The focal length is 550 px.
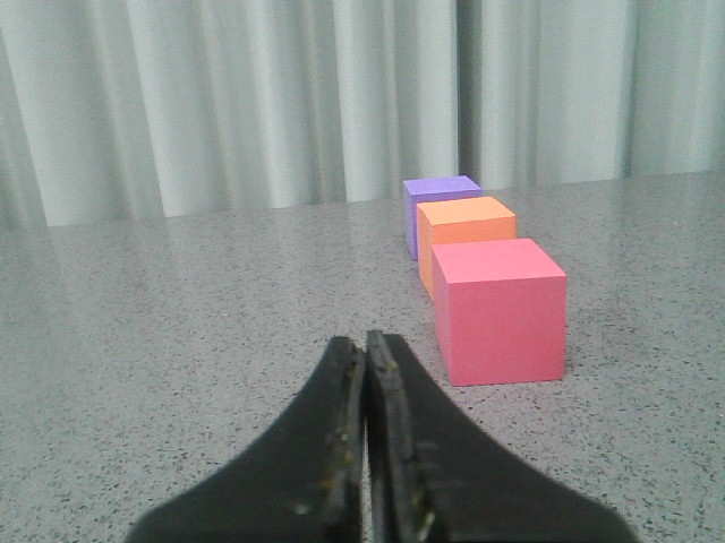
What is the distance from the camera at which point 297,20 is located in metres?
0.683

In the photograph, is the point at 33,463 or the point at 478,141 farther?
the point at 478,141

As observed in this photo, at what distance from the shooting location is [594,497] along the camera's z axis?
222 mm

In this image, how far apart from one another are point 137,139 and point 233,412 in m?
0.518

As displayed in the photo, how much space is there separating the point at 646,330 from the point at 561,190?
0.371 metres

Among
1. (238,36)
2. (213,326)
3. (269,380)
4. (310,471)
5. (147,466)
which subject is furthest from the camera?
(238,36)

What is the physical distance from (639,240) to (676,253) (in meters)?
0.040

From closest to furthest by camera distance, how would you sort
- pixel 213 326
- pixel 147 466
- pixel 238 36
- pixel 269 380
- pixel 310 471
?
1. pixel 310 471
2. pixel 147 466
3. pixel 269 380
4. pixel 213 326
5. pixel 238 36

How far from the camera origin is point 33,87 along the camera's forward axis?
648 millimetres

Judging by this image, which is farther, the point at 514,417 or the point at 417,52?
the point at 417,52

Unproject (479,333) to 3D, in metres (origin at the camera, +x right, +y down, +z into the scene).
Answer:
(0.061, 0.045, 0.290)

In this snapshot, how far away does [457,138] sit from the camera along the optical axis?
2.335 ft

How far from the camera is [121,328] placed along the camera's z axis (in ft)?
1.320

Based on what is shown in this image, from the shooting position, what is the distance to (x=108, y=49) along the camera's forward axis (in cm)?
67.4

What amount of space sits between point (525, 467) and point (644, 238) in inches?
19.29

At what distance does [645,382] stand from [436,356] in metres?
0.110

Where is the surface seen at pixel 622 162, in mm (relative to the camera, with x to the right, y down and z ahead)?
(338, -110, 731)

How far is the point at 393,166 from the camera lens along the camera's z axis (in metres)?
0.738

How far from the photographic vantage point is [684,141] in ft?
2.392

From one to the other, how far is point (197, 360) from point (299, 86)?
1.465 feet

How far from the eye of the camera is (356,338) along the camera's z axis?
0.359 meters

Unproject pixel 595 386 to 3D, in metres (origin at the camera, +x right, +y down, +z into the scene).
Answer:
(0.121, 0.073, 0.292)

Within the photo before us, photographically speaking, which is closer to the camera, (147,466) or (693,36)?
(147,466)
